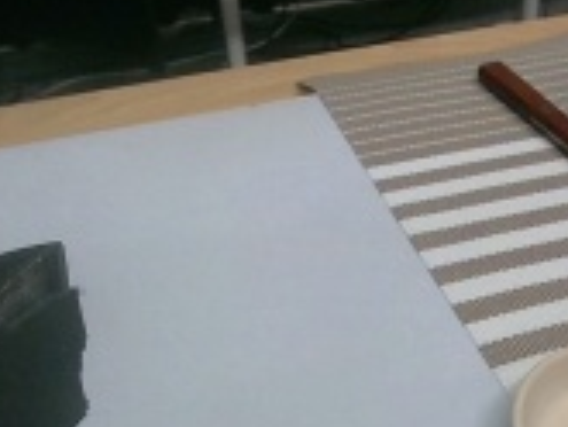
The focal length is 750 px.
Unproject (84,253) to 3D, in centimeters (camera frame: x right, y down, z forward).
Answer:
(-8.1, 1.7, 31.8)

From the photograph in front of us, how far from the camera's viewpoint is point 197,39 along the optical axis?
6.972ft

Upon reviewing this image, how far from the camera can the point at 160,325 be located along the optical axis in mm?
277

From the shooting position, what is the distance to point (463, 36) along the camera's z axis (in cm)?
52.9

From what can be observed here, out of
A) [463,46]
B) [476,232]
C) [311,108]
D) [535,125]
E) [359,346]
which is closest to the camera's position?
[359,346]

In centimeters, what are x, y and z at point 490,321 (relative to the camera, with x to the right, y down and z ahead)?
(7.4, 3.9, 26.1)

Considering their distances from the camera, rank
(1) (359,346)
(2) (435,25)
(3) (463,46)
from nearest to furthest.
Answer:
(1) (359,346), (3) (463,46), (2) (435,25)

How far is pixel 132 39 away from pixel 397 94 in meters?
1.400

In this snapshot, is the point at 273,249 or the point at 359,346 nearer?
the point at 359,346

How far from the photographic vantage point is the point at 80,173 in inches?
14.59

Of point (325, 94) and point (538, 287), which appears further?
point (325, 94)

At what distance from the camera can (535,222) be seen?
30.6 cm

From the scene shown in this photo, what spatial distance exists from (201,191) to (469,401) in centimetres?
16.7

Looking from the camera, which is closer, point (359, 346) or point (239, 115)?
point (359, 346)

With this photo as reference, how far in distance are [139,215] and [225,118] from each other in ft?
0.299

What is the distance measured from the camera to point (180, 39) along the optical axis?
6.966 feet

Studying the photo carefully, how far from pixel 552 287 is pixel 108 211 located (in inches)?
7.61

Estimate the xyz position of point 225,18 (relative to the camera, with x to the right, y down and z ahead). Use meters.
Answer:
(-0.125, -0.433, 1.723)

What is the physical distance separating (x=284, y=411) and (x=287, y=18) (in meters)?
1.998

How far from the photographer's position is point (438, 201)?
0.326m

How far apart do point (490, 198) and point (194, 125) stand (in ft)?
0.538

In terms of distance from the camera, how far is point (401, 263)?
29.3cm

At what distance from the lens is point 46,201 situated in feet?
1.161
